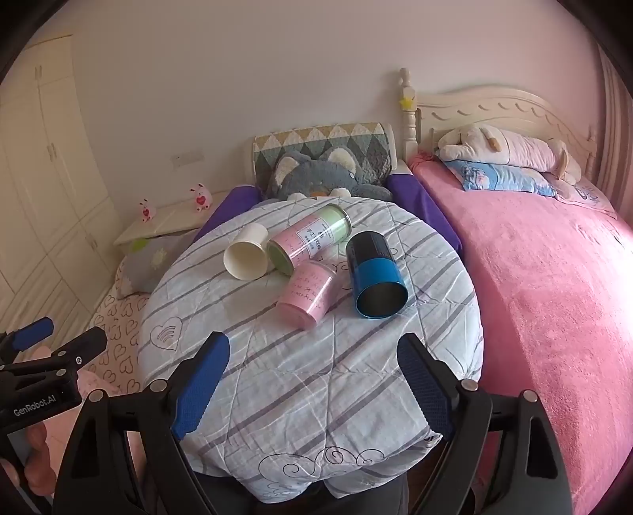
Query: Can you tell me which is farther away, the spot at pixel (309, 104) or the spot at pixel (332, 377)?
A: the spot at pixel (332, 377) B: the spot at pixel (309, 104)
Result: B
Query: What distance is there between the spot at pixel (154, 319) and the spot at pixel (211, 231)?
A: 0.263 m B: 0.474 m
Result: A
Query: So how far away from us is the spot at pixel (211, 231) in this picture?
A: 1.065 m B: 0.539 m
Result: B
